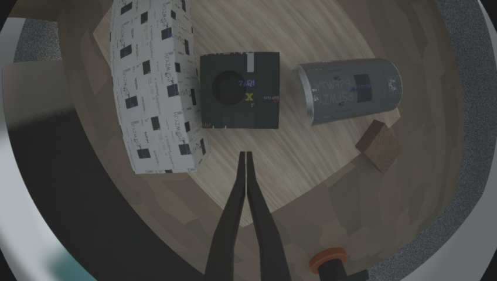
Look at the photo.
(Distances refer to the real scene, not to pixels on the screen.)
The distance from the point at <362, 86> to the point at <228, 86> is 13.8 centimeters.
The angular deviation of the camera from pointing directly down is 17°.
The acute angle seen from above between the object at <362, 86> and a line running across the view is 13°.
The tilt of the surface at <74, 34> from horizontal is 0°.
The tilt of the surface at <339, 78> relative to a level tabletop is 23°.
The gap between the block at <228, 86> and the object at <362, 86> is 1.4 centimeters.
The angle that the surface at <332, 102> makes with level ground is 14°.
